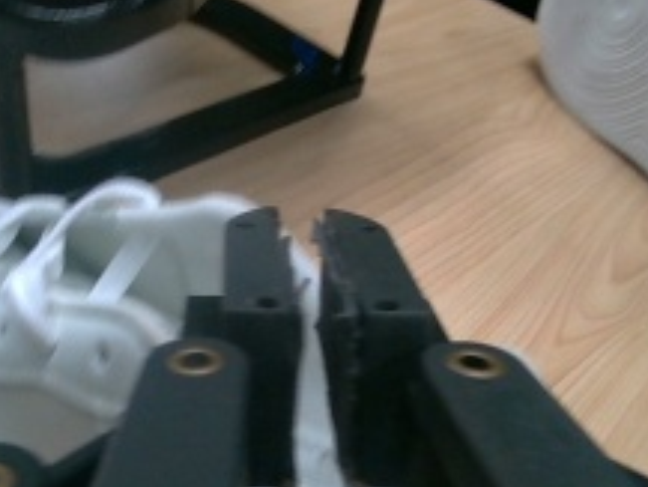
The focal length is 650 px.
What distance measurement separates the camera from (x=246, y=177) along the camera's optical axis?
356mm

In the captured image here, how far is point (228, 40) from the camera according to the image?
0.465 meters

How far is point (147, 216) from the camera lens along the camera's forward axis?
0.168m

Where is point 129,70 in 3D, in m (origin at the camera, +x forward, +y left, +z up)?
(0.407, 0.124, 0.110)

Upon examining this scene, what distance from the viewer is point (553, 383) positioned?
30.1cm

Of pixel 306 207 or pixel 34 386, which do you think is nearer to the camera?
pixel 34 386

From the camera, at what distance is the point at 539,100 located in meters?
0.521

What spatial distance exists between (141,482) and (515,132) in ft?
1.480

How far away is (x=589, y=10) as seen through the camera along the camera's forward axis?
0.492 metres

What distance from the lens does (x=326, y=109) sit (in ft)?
1.410

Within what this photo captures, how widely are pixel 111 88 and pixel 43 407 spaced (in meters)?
0.278

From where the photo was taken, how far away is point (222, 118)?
1.220ft

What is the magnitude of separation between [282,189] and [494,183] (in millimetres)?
141

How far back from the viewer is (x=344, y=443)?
0.296 ft

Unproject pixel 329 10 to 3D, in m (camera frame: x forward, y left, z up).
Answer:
(0.551, -0.003, 0.192)

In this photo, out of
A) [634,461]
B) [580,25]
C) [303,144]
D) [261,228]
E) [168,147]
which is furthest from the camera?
[580,25]

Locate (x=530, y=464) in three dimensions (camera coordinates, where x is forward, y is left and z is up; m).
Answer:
(0.062, -0.019, -0.021)

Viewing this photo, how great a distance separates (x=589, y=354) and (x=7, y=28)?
0.289 m

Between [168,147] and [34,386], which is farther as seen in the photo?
[168,147]

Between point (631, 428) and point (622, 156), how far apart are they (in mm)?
250

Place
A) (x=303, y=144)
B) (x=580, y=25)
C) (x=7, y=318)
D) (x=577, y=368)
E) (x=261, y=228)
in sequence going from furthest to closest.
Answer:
1. (x=580, y=25)
2. (x=303, y=144)
3. (x=577, y=368)
4. (x=7, y=318)
5. (x=261, y=228)

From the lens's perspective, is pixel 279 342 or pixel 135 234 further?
pixel 135 234

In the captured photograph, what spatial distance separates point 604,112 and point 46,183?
0.386 metres
